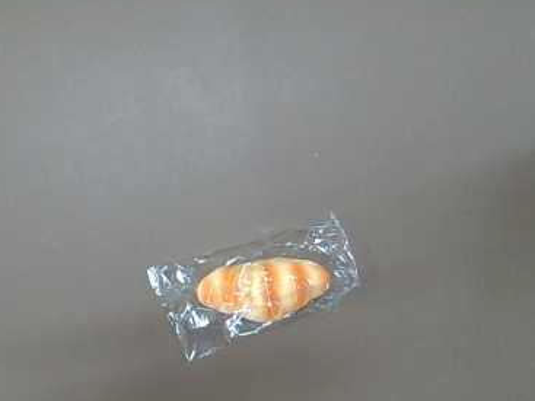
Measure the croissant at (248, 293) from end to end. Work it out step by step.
Actual size: about 13.1 cm
Opposite edges: (201, 302), (329, 279)
Size in pixels = sqrt((329 - 201)^2 + (302 - 279)^2) = 130 px
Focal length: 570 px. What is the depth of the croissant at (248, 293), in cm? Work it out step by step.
Depth = focal length * actual size / size in pixels = 570 * 13.1 / 130 = 57.4 cm
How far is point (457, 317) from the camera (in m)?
0.590
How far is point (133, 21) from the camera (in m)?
0.569
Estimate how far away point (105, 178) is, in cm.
58.5
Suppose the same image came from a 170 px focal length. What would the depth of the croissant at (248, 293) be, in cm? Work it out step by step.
Depth = focal length * actual size / size in pixels = 170 * 13.1 / 130 = 17.1 cm
